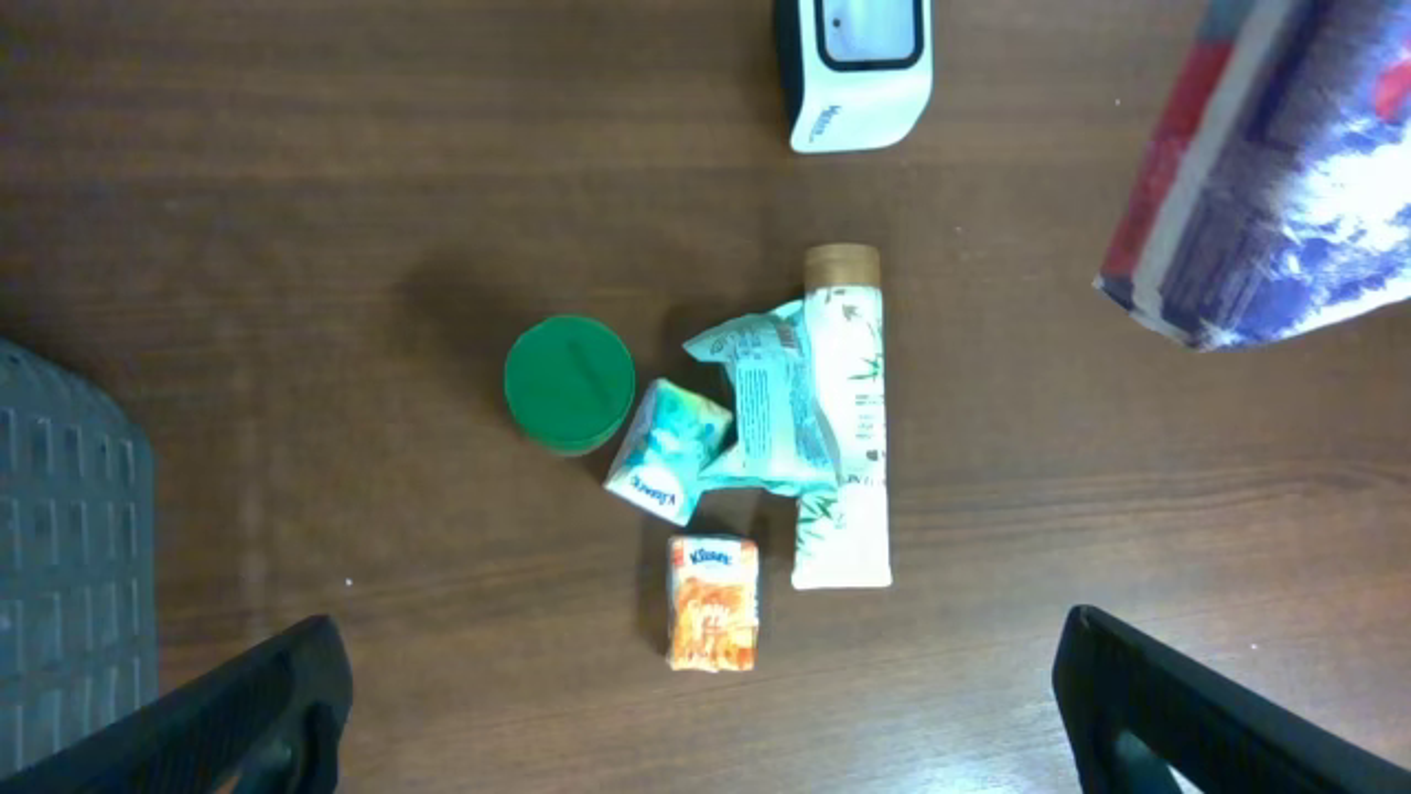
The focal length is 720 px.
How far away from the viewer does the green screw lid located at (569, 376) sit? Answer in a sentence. In camera coordinates, the green screw lid located at (569, 376) has a depth of 14.2 inches.
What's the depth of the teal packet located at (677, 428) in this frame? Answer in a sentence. The depth at the teal packet located at (677, 428) is 16.5 inches.
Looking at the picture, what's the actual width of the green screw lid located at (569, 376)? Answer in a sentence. A grasp on the green screw lid located at (569, 376) requires a jaw opening of about 2.5 inches.
